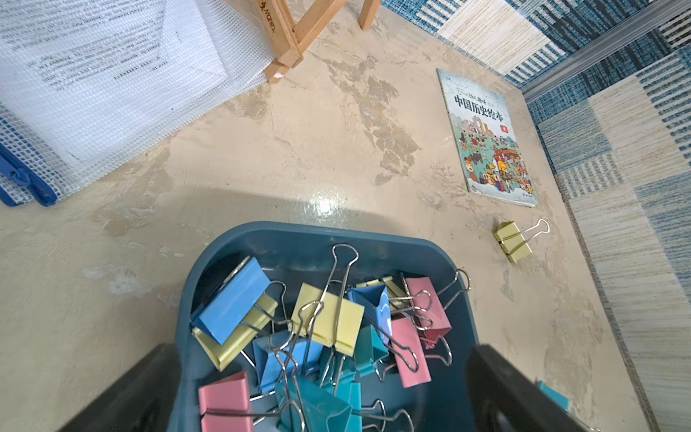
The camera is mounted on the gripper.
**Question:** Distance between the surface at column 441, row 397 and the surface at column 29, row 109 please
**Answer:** 0.382 meters

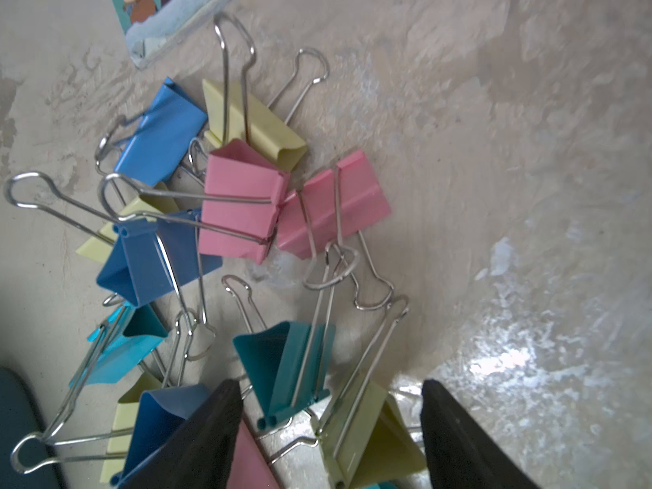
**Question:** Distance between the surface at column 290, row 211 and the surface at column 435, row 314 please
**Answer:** 0.084 meters

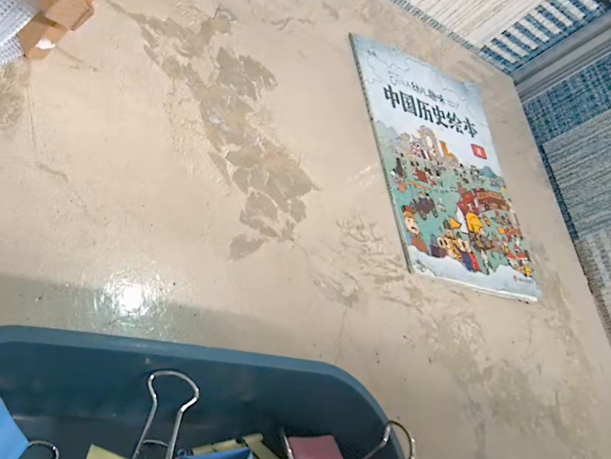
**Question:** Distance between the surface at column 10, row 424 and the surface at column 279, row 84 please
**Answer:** 0.350 meters

